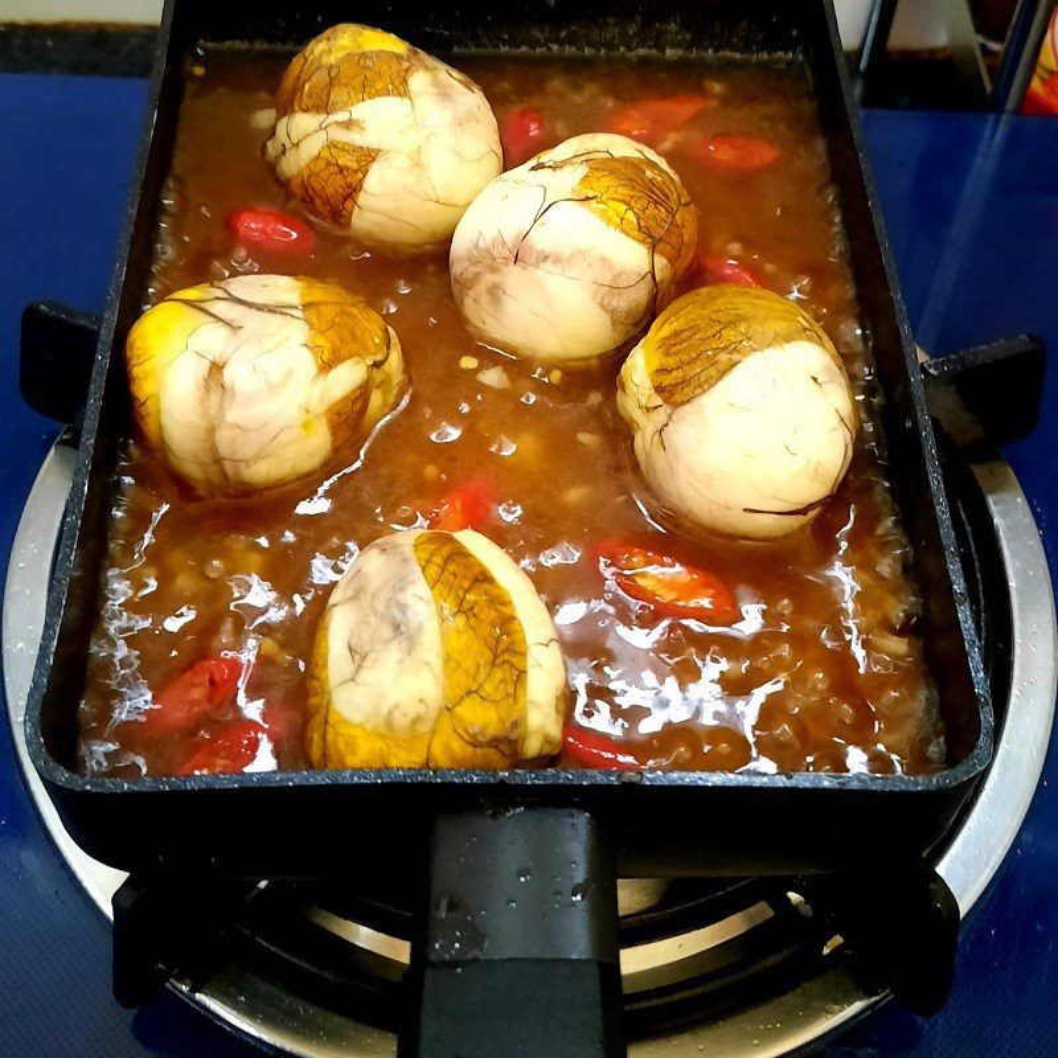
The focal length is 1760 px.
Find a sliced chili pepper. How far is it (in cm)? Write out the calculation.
Position in the image: (668, 585)
Edge pixels: (599, 554), (739, 615)
Apparent span = √((739 − 599)² + (615 − 554)²) = 153 px
True span ≈ 2.9 cm
Distance = focal length × true span ÷ apparent span = 1760 × 2.9 ÷ 153 = 33.4 cm
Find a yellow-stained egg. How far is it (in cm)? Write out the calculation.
Position in the image: (261, 378)
Edge pixels: (134, 397), (401, 360)
Apparent span = √((401 − 134)² + (397 − 360)²) = 270 px
True span ≈ 5.1 cm
Distance = focal length × true span ÷ apparent span = 1760 × 5.1 ÷ 270 = 33.2 cm
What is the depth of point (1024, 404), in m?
0.373
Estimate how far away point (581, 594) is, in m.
0.329
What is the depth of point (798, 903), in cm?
33.4
